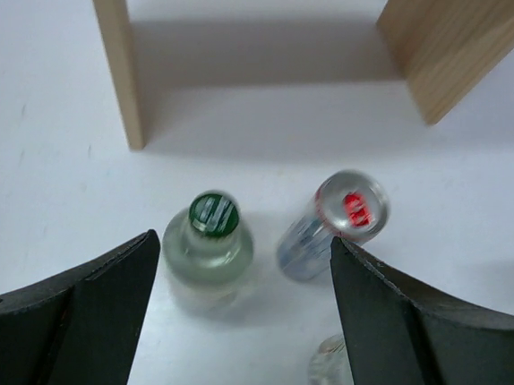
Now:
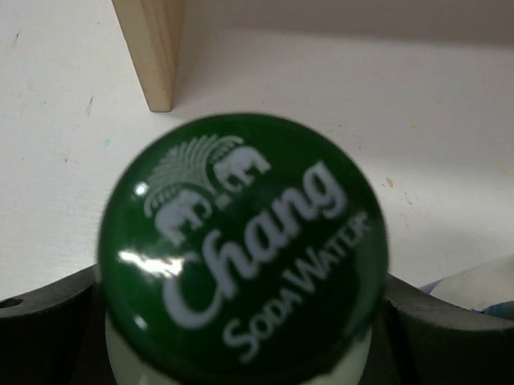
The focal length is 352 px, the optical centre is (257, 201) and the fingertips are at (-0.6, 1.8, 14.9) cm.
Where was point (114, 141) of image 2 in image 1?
[112, 172]
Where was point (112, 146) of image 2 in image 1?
[112, 175]
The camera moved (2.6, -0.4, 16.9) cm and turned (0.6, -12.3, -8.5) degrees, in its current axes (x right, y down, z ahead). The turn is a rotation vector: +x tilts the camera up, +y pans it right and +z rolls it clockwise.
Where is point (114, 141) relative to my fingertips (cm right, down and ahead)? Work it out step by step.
Same point in image 1: (112, 172)
Lens distortion: small
Without the rotation = (112, 172) rotated by (-0.6, 12.3, 8.5) degrees = (199, 163)
Parallax in x = 199 − 114 = 85 px
Pixels from centre = 199 − 257 = -58 px
Depth = (focal length × move right − pixels from centre × move ahead) / parallax = (352 × 2.6 − (-58) × 16.9) / 85 = (915.2 − (-980.2)) / 85 = 1895.4 / 85 = 22.3 cm
Right of the camera = (x − centre x) × depth / focal length = (114 − 257) × 22.3 / 352 = -9.1 cm
Down from the camera = (y − centre y) × depth / focal length = (141 − 201) × 22.3 / 352 = -3.8 cm
From the fingertips = (right, down, depth) − fingertips = (-9.1, -3.8, 22.3) − (-0.6, 1.8, 14.9) = (-8.5, -5.6, 7.4) cm
Between the fingers? no
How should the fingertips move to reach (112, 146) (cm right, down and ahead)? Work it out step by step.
Same point in image 1: (112, 175)
Lens distortion: small
Without the rotation = (112, 175) rotated by (-0.6, 12.3, 8.5) degrees = (199, 166)
Parallax in x = 199 − 112 = 87 px
Pixels from centre = 199 − 257 = -58 px
Depth = (focal length × move right − pixels from centre × move ahead) / parallax = (352 × 2.6 − (-58) × 16.9) / 87 = (915.2 − (-980.2)) / 87 = 1895.4 / 87 = 21.8 cm
Right of the camera = (x − centre x) × depth / focal length = (112 − 257) × 21.8 / 352 = -9.0 cm
Down from the camera = (y − centre y) × depth / focal length = (146 − 201) × 21.8 / 352 = -3.4 cm
From the fingertips = (right, down, depth) − fingertips = (-9.0, -3.4, 21.8) − (-0.6, 1.8, 14.9) = (-8.4, -5.2, 6.9) cm
Between the fingers? no
